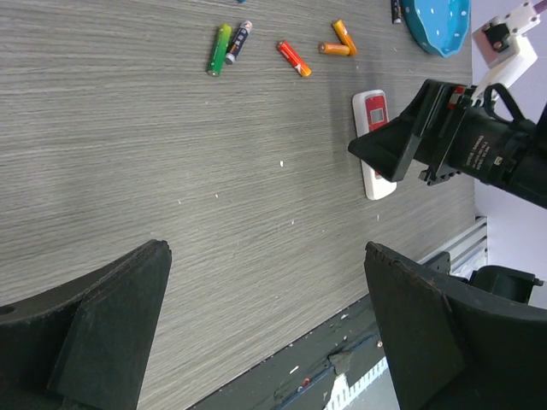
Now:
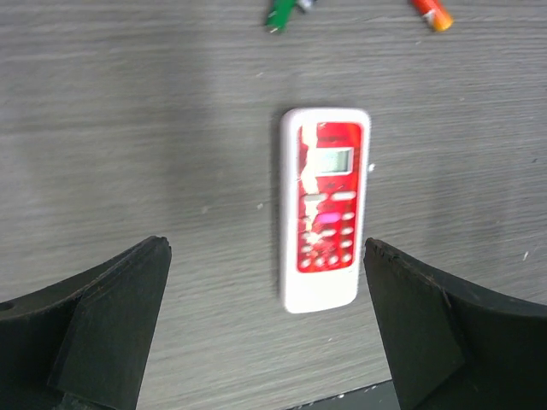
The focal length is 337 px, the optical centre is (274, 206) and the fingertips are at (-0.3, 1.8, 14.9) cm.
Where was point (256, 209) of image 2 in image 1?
[215, 198]
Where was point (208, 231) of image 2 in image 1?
[183, 218]
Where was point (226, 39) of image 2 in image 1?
[183, 79]
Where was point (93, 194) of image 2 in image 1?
[96, 195]
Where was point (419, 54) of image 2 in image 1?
[296, 90]
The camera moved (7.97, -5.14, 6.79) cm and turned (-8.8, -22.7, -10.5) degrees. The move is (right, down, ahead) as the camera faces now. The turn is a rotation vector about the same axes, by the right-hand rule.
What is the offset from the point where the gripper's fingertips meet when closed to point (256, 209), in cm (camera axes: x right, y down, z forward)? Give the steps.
Match in image 1: (215, 198)
Lens distortion: small
Corrected for the turn = (215, 198) rotated by (8.8, 22.7, 10.5) degrees = (358, 146)
Disparity in x = 358 − 256 = 102 px
Pixels from centre = 358 − 274 = 84 px
Depth = (focal length × move right − pixels from centre × move ahead) ÷ disparity = (337 × 7.97 − 84 × 6.79) ÷ 102 = (2685.89 − 570.36) ÷ 102 = 2115.53 ÷ 102 = 20.7 cm
Right of the camera = (x − centre x) × depth ÷ focal length = (256 − 274) × 20.7 ÷ 337 = -1.1 cm
Down from the camera = (y − centre y) × depth ÷ focal length = (209 − 206) × 20.7 ÷ 337 = 0.2 cm
Offset = (right, down, depth) − fingertips = (-1.1, 0.2, 20.7) − (-0.3, 1.8, 14.9) = (-0.8, -1.6, 5.8) cm
Would closing now pinch that exact spot? no
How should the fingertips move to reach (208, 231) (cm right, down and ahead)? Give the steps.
Match in image 1: (183, 218)
Lens distortion: small
Corrected for the turn = (183, 218) rotated by (8.8, 22.7, 10.5) degrees = (322, 162)
Disparity in x = 322 − 208 = 114 px
Pixels from centre = 322 − 274 = 48 px
Depth = (focal length × move right − pixels from centre × move ahead) ÷ disparity = (337 × 7.97 − 48 × 6.79) ÷ 114 = (2685.89 − 325.92) ÷ 114 = 2359.97 ÷ 114 = 20.7 cm
Right of the camera = (x − centre x) × depth ÷ focal length = (208 − 274) × 20.7 ÷ 337 = -4.1 cm
Down from the camera = (y − centre y) × depth ÷ focal length = (231 − 206) × 20.7 ÷ 337 = 1.5 cm
Offset = (right, down, depth) − fingertips = (-4.1, 1.5, 20.7) − (-0.3, 1.8, 14.9) = (-3.8, -0.3, 5.8) cm
Would closing now pinch that exact spot? no
